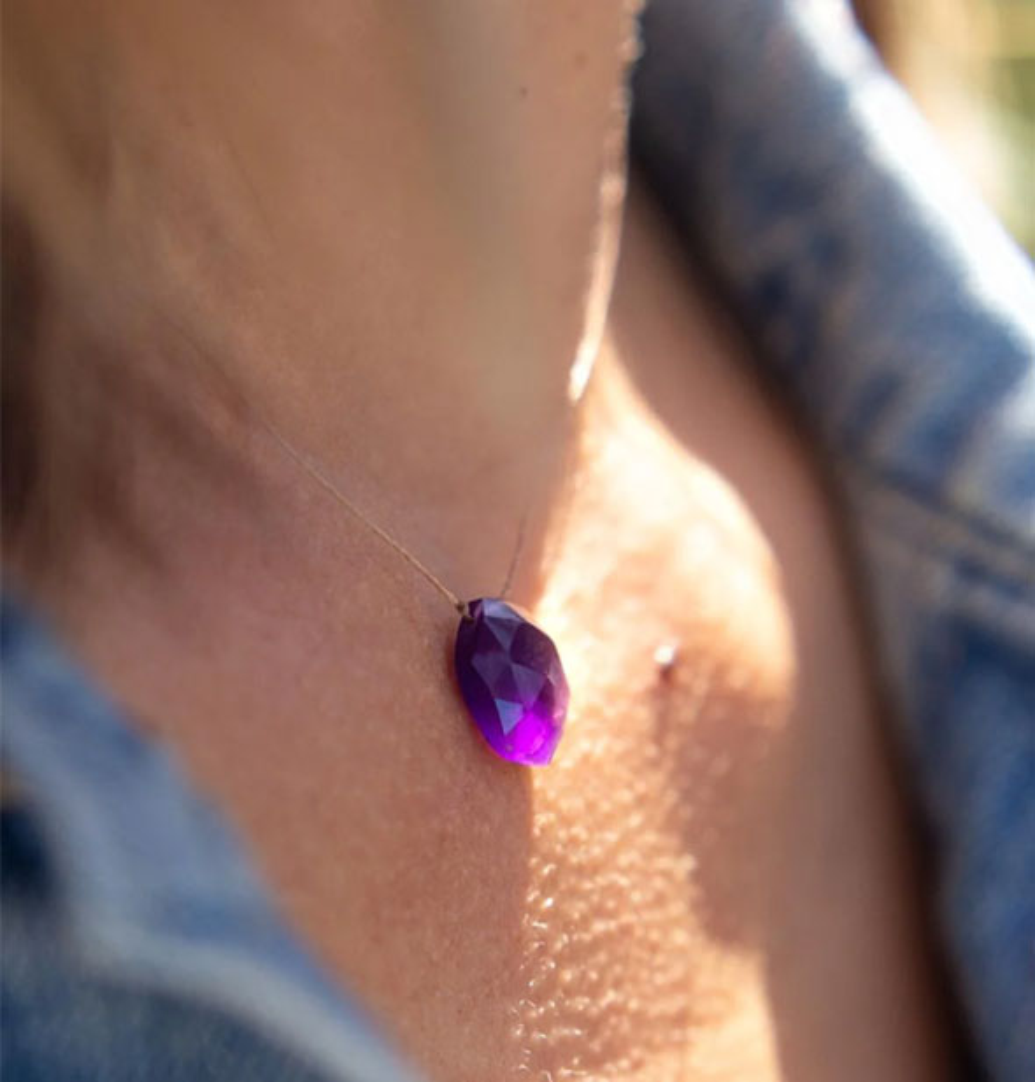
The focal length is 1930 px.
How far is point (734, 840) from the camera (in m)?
0.181
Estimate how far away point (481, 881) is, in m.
0.155
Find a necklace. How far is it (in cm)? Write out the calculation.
Location: (486, 654)
Endpoints: (269, 423), (560, 739)
Apparent span = sqrt((560 - 269)^2 + (739 - 423)^2) = 430 px
Physical span ≈ 3.6 cm
Distance = focal length * physical span / apparent span = 1930 * 3.6 / 430 = 16.2 cm
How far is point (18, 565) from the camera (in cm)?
13.2
